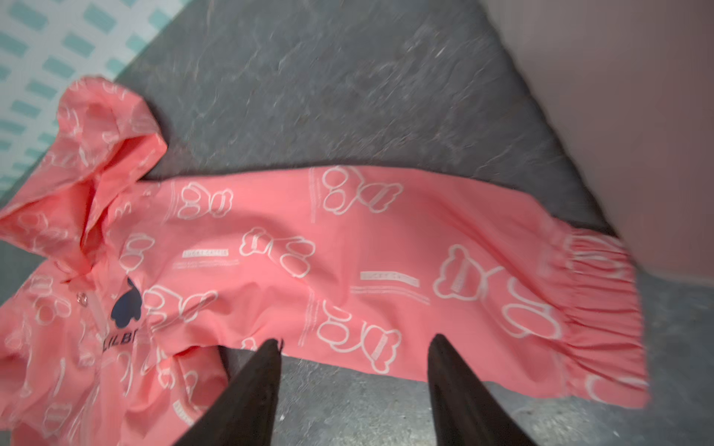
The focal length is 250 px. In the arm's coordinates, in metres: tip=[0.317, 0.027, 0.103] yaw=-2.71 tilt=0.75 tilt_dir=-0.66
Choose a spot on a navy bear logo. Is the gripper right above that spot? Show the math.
Navy bear logo: at (127, 307)
Going straight down, the gripper lands at: (400, 320)
Gap right in the picture ≈ -0.282 m
Gap up in the picture ≈ -0.008 m (as if seen from straight overhead; perspective puts the point's pixel above the landing spot)
Picture right, in the arm's axes = (cos(yaw), sin(yaw)) = (cos(-2.71), sin(-2.71)) = (-0.908, -0.418)
Picture up, in the arm's axes = (-sin(yaw), cos(yaw)) = (0.418, -0.908)
Move = gap right * picture right + gap up * picture up = -0.282 * (-0.908, -0.418) + (-0.008) * (0.418, -0.908) = (0.253, 0.125) m
Target = tip + move = (0.317, 0.027) + (0.253, 0.125) = (0.570, 0.152) m
Distance to move = sqrt(0.253^2 + 0.125^2) = 0.282 m
Lined up (within 0.02 m)? 0.282 >= 0.02, so no
